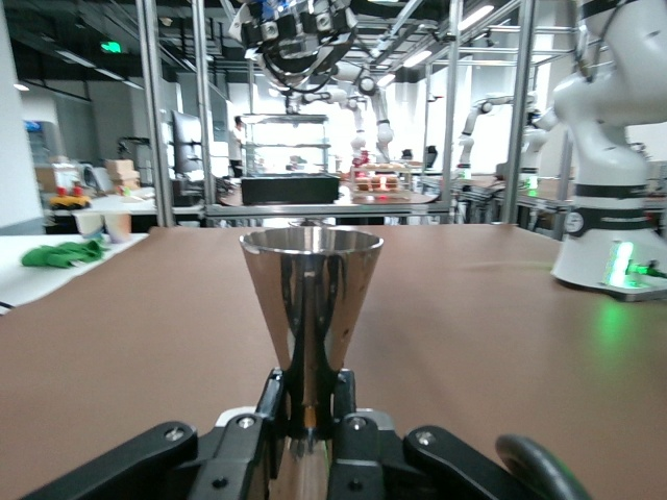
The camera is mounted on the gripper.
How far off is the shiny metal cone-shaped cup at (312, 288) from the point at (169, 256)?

Somewhere around 94 cm.

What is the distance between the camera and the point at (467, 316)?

I'd say 62 cm.

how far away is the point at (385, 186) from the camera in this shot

Depth: 225 cm.

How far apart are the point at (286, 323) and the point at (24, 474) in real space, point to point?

Close to 32 cm.

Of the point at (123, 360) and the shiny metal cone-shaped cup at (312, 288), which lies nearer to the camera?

That would be the shiny metal cone-shaped cup at (312, 288).

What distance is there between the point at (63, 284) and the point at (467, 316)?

74 cm

